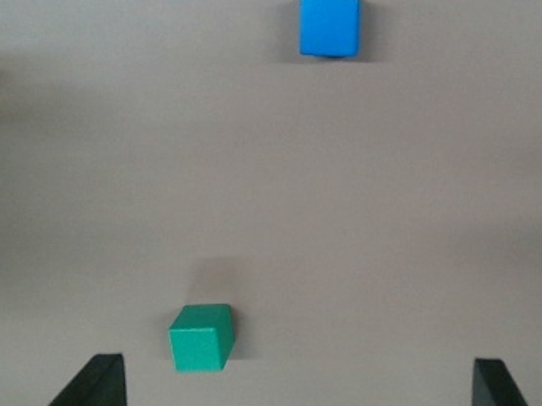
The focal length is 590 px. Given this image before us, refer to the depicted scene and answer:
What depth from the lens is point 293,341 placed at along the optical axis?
2.110 ft

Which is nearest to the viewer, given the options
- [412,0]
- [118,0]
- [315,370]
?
[412,0]

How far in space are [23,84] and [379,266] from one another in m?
0.395

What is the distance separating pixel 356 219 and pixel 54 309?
1.130ft

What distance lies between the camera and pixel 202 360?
24.01 inches

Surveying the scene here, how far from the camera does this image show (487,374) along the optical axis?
137mm

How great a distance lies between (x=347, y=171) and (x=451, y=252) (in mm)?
133

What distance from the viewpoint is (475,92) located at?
52.6 centimetres

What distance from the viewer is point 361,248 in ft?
1.953

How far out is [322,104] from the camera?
556 millimetres

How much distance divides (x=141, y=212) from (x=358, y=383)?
0.293 meters

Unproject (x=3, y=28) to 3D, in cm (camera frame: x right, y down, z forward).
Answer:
(-25.5, -16.9, 58.8)

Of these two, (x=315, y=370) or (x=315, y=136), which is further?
(x=315, y=370)

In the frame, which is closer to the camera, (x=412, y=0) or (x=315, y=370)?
(x=412, y=0)

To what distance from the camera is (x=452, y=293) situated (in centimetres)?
59.4

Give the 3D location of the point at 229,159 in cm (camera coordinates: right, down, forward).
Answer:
(-3.9, -4.3, 59.0)

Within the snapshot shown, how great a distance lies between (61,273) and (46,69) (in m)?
0.216

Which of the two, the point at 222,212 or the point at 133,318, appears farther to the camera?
the point at 133,318

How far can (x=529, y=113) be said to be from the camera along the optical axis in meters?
0.523

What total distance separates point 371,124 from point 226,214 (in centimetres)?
17.3

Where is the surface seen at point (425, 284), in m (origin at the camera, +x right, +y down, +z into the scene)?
(0.157, 0.083, 0.596)

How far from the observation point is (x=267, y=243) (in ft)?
2.008

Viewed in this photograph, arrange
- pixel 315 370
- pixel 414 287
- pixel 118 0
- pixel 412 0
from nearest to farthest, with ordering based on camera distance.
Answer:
pixel 412 0, pixel 118 0, pixel 414 287, pixel 315 370
